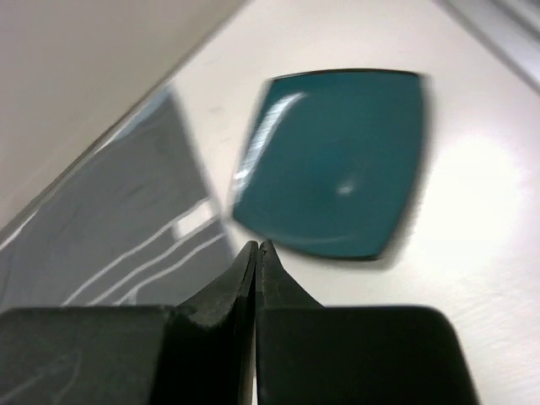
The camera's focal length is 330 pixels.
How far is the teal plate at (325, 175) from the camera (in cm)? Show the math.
Real size ≈ 18.2 cm
Edges: (306, 252), (350, 70)
Apparent size = √((350 - 306)² + (252 - 70)²) = 187 px
Distance = focal length × real size / apparent size = 330 × 18.2 / 187 = 32.1 cm
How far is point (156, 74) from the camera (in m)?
0.537
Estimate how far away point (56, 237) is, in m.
0.545
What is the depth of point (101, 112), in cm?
55.7
